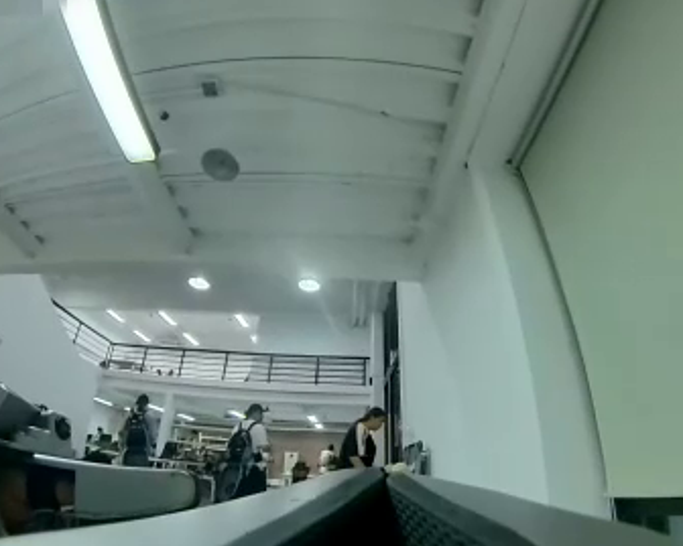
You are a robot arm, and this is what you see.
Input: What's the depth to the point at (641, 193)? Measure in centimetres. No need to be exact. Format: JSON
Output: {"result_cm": 58}
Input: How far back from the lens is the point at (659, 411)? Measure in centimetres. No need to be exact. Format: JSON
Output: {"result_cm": 44}
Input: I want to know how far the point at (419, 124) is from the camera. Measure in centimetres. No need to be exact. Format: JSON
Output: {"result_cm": 149}
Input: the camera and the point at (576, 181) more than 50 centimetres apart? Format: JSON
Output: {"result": true}
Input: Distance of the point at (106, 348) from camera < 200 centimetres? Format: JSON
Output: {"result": false}
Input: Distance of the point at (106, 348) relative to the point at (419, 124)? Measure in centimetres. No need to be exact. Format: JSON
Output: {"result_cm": 504}
